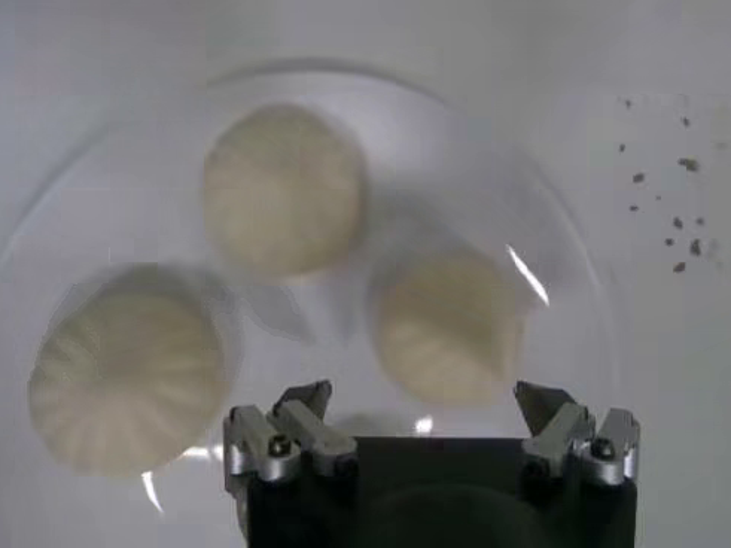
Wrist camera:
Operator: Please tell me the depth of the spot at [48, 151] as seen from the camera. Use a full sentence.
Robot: From the lens, the spot at [48, 151] is about 26.8 cm away.
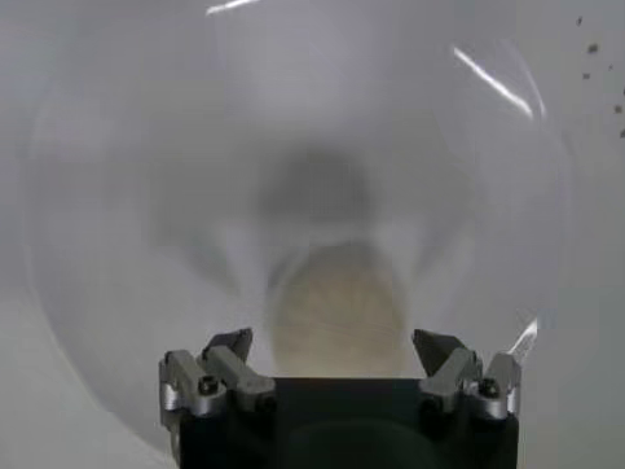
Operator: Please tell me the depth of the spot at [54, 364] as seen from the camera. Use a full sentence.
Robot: From the lens, the spot at [54, 364] is about 25.2 cm away.
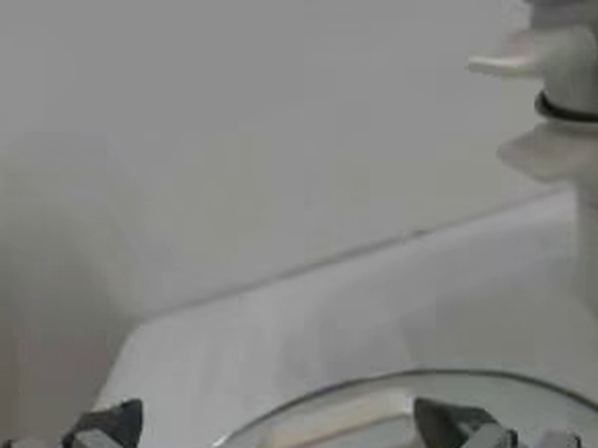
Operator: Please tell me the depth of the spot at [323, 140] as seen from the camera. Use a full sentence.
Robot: From the lens, the spot at [323, 140] is about 70.2 cm away.
